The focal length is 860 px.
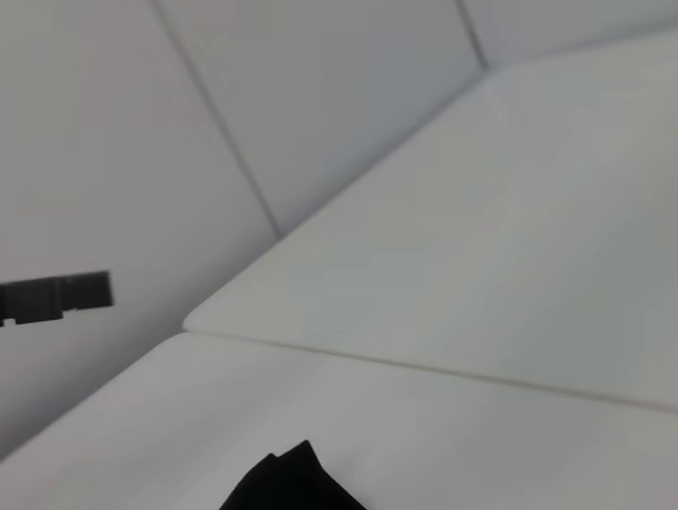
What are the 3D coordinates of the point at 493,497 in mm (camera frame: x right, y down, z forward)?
(81, 128, 454)

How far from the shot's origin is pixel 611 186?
0.720 m

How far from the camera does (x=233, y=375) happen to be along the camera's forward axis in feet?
2.371

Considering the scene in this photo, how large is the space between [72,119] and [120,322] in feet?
0.685

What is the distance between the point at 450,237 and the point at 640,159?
172mm

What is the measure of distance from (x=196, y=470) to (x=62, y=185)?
368 mm

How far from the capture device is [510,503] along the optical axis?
0.445 m

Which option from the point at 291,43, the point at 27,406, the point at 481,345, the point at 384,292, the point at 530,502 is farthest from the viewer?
the point at 291,43

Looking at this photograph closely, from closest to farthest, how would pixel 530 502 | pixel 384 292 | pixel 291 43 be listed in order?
pixel 530 502 → pixel 384 292 → pixel 291 43

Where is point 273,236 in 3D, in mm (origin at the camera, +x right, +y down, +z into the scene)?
(-76, -22, 1001)

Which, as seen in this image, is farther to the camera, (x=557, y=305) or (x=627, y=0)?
(x=627, y=0)

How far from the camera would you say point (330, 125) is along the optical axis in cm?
103.8

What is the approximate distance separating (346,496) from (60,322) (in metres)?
0.459

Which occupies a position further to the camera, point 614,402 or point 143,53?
point 143,53

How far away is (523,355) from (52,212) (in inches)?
19.75

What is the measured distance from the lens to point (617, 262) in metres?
0.612

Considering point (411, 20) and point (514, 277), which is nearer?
point (514, 277)

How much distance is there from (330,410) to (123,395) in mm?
265

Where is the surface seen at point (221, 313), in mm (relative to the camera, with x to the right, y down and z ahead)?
(-116, 58, 856)

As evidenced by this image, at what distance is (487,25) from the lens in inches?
44.76

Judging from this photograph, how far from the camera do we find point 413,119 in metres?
1.116

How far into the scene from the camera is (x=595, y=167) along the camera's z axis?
76.7cm

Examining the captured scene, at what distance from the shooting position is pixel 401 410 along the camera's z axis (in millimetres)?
563
